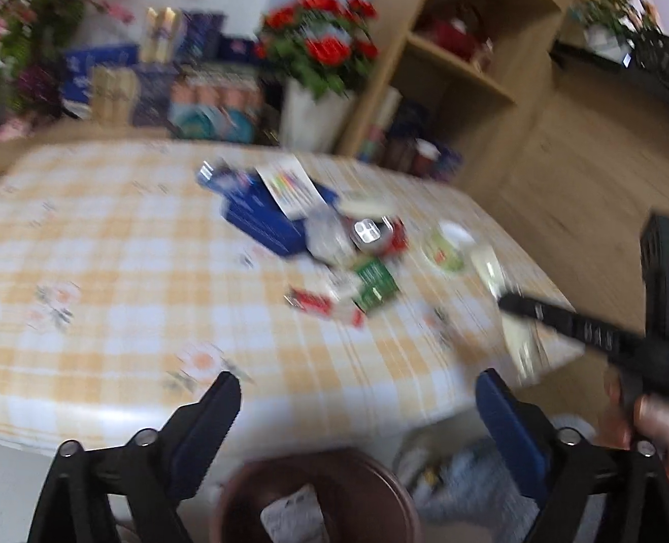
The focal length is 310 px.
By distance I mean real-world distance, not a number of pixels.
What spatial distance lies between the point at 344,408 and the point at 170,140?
0.611 metres

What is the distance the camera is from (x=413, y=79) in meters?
0.915

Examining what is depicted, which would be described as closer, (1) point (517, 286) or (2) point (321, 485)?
(2) point (321, 485)

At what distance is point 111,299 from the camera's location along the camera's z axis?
0.819 feet

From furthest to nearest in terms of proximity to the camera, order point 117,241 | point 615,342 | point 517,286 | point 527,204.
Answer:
point 527,204
point 517,286
point 117,241
point 615,342

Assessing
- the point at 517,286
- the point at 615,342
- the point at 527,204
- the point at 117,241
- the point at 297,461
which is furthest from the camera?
the point at 527,204

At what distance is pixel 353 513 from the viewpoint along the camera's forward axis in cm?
43.8

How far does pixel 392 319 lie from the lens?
0.355 m

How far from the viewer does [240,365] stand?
9.89 inches

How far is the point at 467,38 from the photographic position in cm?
69.7

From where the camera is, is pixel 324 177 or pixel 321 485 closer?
pixel 321 485

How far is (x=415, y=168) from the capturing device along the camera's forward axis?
2.784ft

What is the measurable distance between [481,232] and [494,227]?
0.362 ft

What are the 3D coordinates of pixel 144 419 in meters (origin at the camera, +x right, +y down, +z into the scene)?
(-0.147, 0.109, 0.186)

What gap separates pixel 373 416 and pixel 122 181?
19.09 inches

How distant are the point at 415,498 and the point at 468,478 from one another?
0.189 metres

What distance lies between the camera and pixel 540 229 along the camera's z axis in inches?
30.36

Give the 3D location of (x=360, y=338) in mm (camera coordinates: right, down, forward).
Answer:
(27, 69, 317)

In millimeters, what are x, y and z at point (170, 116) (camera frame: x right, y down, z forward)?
(-355, -331, 543)

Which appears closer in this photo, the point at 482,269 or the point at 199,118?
the point at 482,269

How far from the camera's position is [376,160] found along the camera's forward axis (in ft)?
2.797

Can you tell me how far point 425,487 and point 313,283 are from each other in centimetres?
51.7

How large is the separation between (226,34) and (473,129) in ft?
2.630
